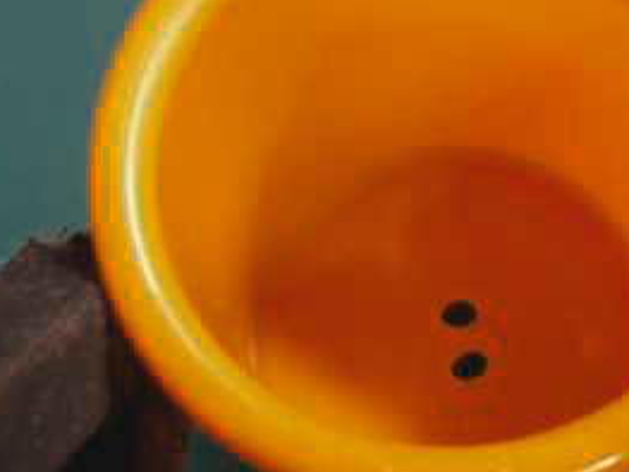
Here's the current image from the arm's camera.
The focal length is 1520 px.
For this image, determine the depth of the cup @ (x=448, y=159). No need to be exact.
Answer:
16 centimetres
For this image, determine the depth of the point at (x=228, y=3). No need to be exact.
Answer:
13 centimetres
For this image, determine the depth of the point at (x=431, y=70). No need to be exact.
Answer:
15 centimetres
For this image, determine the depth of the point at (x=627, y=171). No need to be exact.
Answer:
15 centimetres
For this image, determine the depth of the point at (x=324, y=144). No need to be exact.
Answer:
16 centimetres
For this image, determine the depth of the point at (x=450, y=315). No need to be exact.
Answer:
16 centimetres
